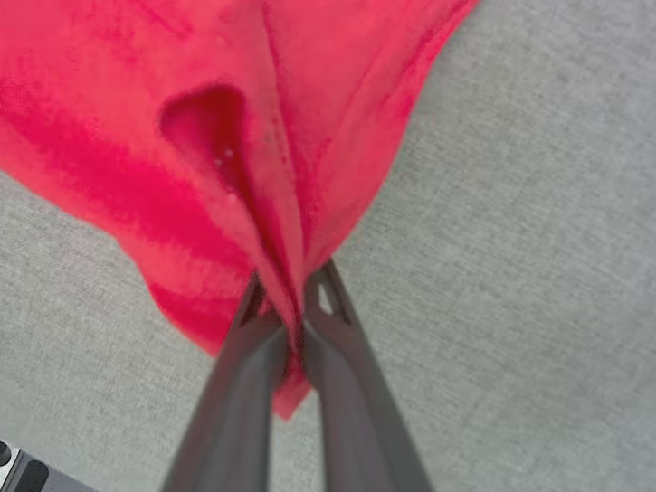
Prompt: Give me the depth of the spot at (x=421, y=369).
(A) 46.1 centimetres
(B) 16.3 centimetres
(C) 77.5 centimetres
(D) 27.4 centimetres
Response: B

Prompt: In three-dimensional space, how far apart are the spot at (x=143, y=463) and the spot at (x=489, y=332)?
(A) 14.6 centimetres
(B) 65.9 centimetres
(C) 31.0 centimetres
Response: A

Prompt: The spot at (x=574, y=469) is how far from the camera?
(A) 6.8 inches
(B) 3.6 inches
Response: A

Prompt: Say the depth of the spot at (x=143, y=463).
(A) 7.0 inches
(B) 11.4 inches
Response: A

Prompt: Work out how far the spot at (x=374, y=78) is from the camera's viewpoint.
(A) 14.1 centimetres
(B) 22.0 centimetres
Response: A

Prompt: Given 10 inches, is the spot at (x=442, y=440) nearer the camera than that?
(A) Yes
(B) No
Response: A

